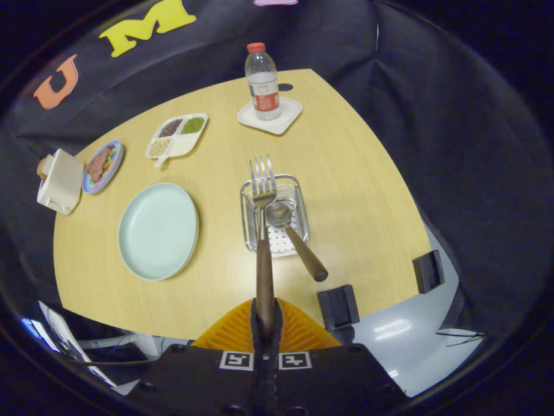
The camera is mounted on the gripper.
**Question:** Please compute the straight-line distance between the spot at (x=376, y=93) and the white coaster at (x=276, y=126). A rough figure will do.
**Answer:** Straight-line distance, the spot at (x=376, y=93) to the white coaster at (x=276, y=126): 67 centimeters.

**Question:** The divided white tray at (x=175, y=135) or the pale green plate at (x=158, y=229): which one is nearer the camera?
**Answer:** Looking at the divided white tray at (x=175, y=135) and the pale green plate at (x=158, y=229), what sits nearer the lens is the pale green plate.

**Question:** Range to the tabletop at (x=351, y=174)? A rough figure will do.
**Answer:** Measured from the camera, the tabletop at (x=351, y=174) is 34 centimeters away.

